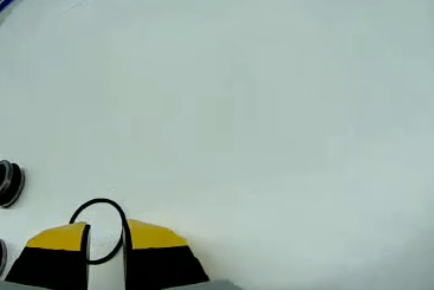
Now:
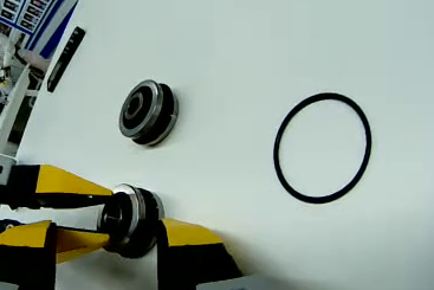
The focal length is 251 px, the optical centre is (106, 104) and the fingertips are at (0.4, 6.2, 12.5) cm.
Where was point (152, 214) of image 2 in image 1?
out of view
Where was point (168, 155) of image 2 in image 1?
[14, 215]
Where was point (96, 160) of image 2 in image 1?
out of view
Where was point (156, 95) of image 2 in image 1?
[8, 173]
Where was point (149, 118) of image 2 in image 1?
[1, 189]
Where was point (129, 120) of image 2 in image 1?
out of view
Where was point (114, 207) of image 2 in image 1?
out of view
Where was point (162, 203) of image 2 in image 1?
[6, 247]
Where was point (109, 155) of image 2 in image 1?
out of view
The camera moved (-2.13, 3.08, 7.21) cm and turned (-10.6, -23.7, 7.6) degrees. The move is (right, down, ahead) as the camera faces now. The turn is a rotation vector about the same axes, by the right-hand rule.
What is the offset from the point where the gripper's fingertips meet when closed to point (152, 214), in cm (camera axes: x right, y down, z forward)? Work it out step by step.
In image 1: out of view, so can't triangulate
Depth by eye: about 12.4 cm
Right of the camera: about 2.4 cm
Down from the camera: about 5.9 cm
From the fingertips = (right, down, depth) - fingertips = (2.4, 5.9, 12.4) - (0.4, 6.2, 12.5) = (2.0, -0.3, -0.1) cm
Between the fingers? maybe
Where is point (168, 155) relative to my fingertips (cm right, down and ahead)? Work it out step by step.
In image 1: (14, 215)
Lens distortion: too large to triangulate
Depth by eye: about 14.8 cm
Right of the camera: about 3.8 cm
Down from the camera: about 3.1 cm
From the fingertips = (right, down, depth) - fingertips = (3.8, 3.1, 14.8) - (0.4, 6.2, 12.5) = (3.4, -3.1, 2.3) cm
Between the fingers? no
